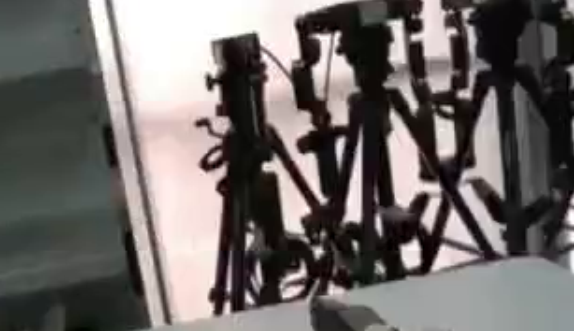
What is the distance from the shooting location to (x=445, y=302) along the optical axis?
56.7 cm

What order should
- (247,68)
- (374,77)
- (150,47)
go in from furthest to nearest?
(150,47)
(374,77)
(247,68)

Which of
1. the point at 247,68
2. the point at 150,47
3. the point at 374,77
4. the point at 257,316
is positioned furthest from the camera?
the point at 150,47

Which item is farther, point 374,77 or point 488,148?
point 488,148

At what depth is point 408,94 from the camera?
141.2 centimetres

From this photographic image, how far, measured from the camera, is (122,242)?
1.073 meters

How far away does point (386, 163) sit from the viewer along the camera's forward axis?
1.304 m

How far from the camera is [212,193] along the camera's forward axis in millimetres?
1579

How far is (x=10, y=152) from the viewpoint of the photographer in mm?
1271

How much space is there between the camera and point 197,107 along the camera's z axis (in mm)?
1551

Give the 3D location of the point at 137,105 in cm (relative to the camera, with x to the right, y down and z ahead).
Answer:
(-37.1, -14.9, 148.1)

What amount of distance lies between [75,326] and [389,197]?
0.745 m

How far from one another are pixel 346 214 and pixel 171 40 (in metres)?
0.659

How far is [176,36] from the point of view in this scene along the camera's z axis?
5.112 feet

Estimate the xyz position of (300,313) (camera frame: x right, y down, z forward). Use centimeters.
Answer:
(1.1, 13.9, 58.0)

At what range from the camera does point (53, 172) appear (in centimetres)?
129.7

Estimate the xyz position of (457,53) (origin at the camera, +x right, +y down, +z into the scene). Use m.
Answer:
(0.383, -0.257, 1.507)

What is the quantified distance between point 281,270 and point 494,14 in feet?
2.193

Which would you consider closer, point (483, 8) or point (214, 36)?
point (483, 8)

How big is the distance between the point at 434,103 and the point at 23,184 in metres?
0.943

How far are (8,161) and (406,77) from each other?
0.906 meters

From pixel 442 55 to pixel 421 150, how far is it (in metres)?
0.349

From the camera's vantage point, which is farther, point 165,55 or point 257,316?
point 165,55
